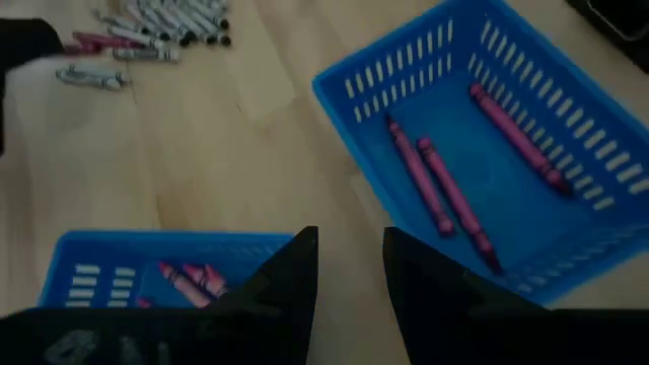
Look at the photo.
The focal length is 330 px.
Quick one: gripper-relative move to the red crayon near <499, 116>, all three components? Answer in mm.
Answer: right: 98 millimetres, then up: 26 millimetres, then forward: 111 millimetres
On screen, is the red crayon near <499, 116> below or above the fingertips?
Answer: above
